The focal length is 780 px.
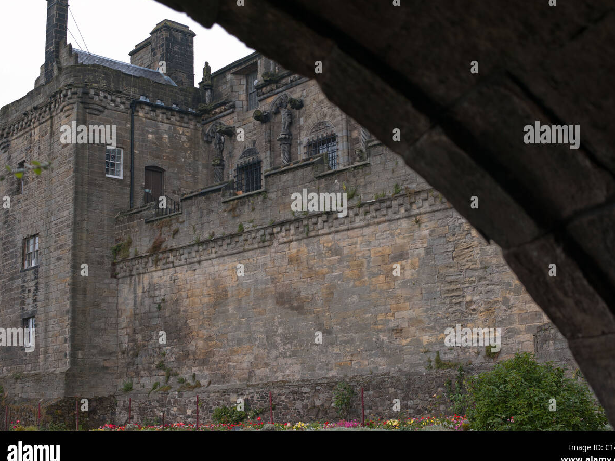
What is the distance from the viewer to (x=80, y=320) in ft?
85.0

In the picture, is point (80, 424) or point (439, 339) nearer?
point (439, 339)

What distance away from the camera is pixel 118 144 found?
28062 millimetres

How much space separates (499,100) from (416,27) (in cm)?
48

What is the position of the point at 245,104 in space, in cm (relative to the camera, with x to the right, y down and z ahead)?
(-243, -490, 3018)

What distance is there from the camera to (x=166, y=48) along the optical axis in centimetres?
3294

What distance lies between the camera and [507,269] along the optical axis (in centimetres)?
1706

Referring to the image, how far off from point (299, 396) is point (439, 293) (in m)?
4.85

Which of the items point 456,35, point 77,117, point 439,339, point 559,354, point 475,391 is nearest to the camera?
point 456,35

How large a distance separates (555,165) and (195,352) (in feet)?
69.4

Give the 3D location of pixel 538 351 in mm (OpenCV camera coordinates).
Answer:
(4804, 2515, 16034)

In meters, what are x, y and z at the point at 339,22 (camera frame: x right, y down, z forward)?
(0.14, -0.91, 3.38)

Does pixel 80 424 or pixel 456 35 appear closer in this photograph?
pixel 456 35

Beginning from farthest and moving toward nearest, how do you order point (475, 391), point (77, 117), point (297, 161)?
1. point (77, 117)
2. point (297, 161)
3. point (475, 391)

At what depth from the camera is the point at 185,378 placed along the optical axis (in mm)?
23782

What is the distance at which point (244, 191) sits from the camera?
29815mm

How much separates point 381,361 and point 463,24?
53.5 ft

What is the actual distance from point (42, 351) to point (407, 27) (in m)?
25.9

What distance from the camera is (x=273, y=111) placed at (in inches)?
1118

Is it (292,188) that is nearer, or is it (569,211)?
(569,211)

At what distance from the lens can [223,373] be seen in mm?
22668

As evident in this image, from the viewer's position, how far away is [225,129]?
29.6 m

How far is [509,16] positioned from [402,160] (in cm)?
1610
